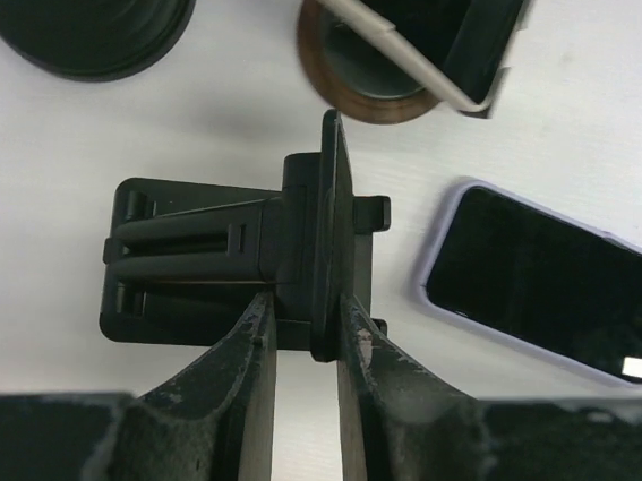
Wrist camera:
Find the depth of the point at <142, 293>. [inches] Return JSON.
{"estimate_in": 7.6}
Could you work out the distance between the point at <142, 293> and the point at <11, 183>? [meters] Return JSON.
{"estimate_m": 0.126}
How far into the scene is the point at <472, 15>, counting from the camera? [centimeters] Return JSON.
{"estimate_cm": 19.8}
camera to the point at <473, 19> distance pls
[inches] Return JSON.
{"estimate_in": 7.9}
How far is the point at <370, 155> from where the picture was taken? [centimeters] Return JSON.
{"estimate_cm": 27.0}
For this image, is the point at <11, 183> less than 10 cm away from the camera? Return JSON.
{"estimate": false}
